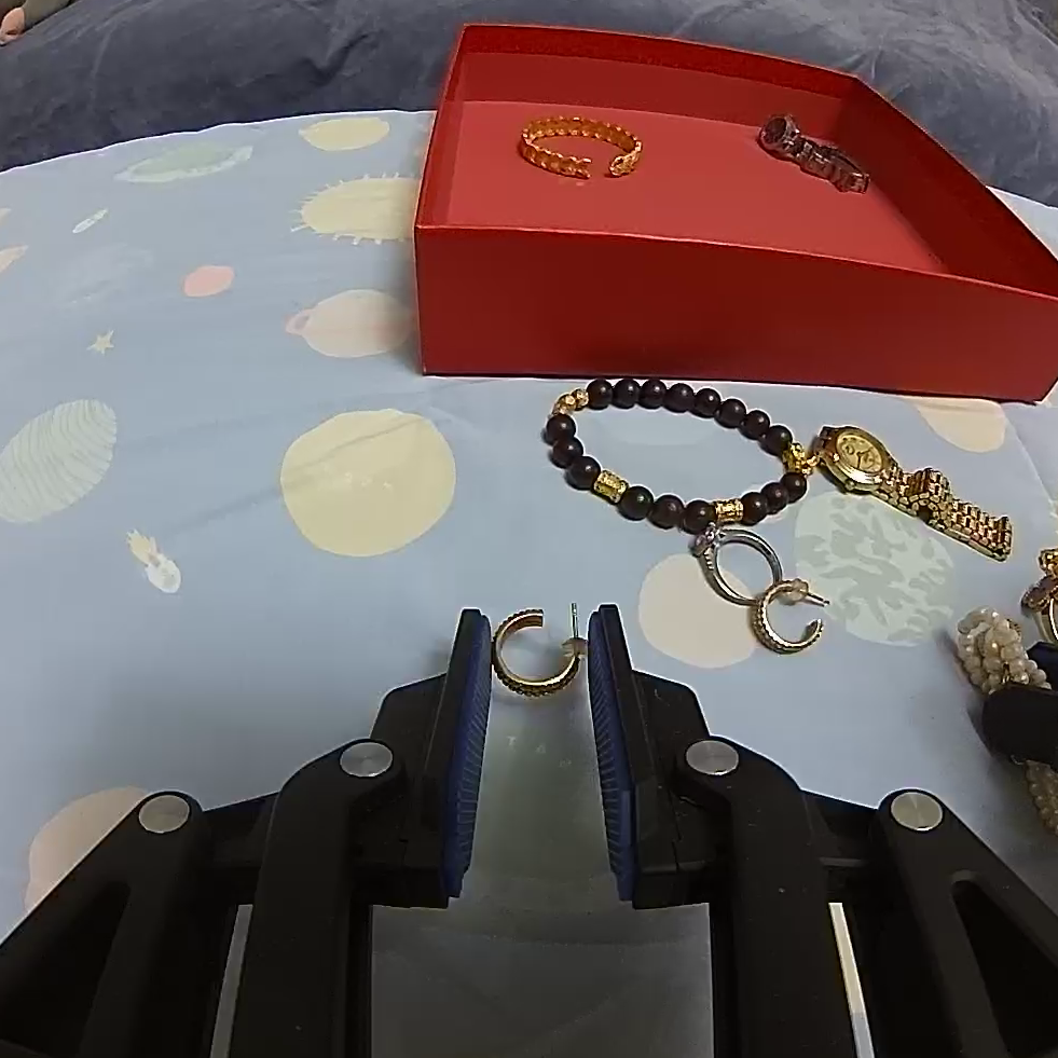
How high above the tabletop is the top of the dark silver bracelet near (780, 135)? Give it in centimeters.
1.8 cm

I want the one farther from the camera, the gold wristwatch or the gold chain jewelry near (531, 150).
the gold chain jewelry

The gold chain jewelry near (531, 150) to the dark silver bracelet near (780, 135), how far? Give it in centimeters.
14.8 cm

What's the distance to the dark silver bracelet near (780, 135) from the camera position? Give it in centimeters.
32.6 cm

